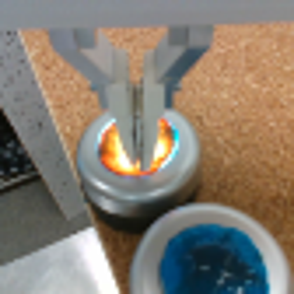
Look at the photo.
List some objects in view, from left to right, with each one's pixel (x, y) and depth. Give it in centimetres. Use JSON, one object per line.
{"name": "silver metal canister", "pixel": [124, 197], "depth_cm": 18.3}
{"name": "white bowl", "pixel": [148, 257], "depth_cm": 15.9}
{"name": "blue cloth", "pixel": [201, 257], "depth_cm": 14.9}

